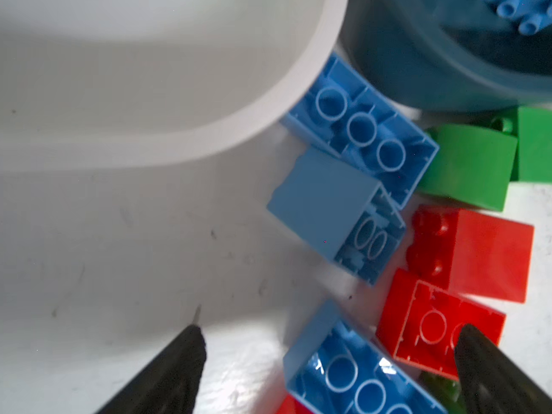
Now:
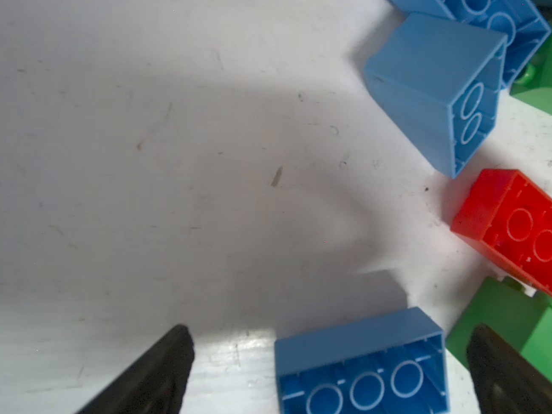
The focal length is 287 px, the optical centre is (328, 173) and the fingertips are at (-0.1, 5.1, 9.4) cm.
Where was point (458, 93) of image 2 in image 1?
[348, 232]
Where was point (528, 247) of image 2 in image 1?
[445, 345]
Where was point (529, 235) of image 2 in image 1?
[444, 334]
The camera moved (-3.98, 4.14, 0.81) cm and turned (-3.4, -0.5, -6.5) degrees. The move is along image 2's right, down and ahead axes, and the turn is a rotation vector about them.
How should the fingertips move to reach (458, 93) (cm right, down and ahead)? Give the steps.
Match in image 1: (348, 232)
Lens distortion: small
Without the rotation = (348, 232) rotated by (3.4, 0.5, 6.5) degrees = (345, 217)
Disparity in y = 217 - 93 = 124 px
Pixels from centre = 217 - 173 = 44 px
Depth = (focal length * move down - pixels from centre * move ahead) / disparity = (287 * 4.14 - 44 * 0.81) / 124 = (1188.18 - 35.64) / 124 = 1152.54 / 124 = 9.3 cm
Right of the camera: about 4.2 cm
Down from the camera: about -2.4 cm
From the fingertips = (right, down, depth) - fingertips = (4.2, -2.4, 9.3) - (-0.1, 5.1, 9.4) = (4.3, -7.5, -0.1) cm
Between the fingers? no
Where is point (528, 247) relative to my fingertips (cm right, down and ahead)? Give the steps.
Match in image 1: (445, 345)
Lens distortion: small
Without the rotation = (445, 345) rotated by (3.4, 0.5, 6.5) degrees = (425, 335)
Disparity in x = 425 - 528 = -103 px
Pixels from centre = 425 - 328 = 97 px
Depth = (focal length * move right - pixels from centre * move ahead) / disparity = (287 * (-3.98) - 97 * 0.81) / (-103) = (-1142.26 - 78.57) / (-103) = -1220.83 / (-103) = 11.9 cm
Right of the camera: about 8.3 cm
Down from the camera: about 2.8 cm
From the fingertips = (right, down, depth) - fingertips = (8.3, 2.8, 11.9) - (-0.1, 5.1, 9.4) = (8.4, -2.3, 2.5) cm
Between the fingers? no
